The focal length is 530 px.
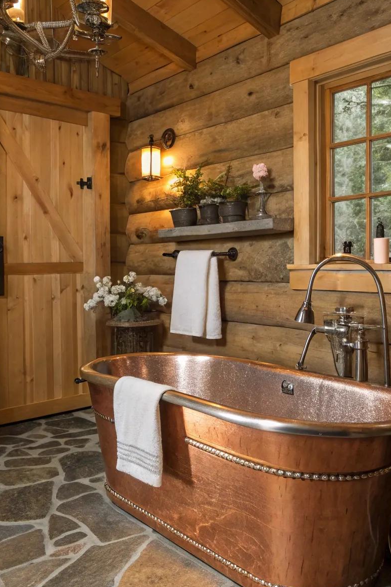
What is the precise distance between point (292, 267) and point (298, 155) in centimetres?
57

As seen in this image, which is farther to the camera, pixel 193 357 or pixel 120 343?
pixel 120 343

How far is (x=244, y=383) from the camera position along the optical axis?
2.58m

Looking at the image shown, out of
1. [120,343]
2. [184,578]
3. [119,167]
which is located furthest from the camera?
[119,167]

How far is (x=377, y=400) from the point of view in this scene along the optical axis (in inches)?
78.0

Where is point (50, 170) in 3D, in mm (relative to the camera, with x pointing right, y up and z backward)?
(-1038, 874, -3755)

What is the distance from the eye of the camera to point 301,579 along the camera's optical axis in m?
1.66

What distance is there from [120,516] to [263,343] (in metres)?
1.19

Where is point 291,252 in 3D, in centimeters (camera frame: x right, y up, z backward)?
(51, 22, -282)

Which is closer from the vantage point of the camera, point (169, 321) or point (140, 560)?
point (140, 560)

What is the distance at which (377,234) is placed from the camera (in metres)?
2.39

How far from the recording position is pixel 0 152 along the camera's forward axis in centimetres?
352

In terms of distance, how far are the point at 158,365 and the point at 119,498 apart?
70 centimetres

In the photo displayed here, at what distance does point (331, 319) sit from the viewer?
2.41 m

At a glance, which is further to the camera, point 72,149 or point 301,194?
point 72,149

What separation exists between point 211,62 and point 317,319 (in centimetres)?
178

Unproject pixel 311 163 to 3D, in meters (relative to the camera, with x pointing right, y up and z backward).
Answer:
(0.59, 0.66, -2.69)

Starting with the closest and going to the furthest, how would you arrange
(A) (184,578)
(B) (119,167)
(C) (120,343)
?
1. (A) (184,578)
2. (C) (120,343)
3. (B) (119,167)

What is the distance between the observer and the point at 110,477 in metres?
2.41

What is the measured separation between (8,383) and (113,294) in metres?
0.93

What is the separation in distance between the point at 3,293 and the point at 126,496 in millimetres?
1786

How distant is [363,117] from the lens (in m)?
2.58

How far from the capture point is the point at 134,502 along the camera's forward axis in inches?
89.3
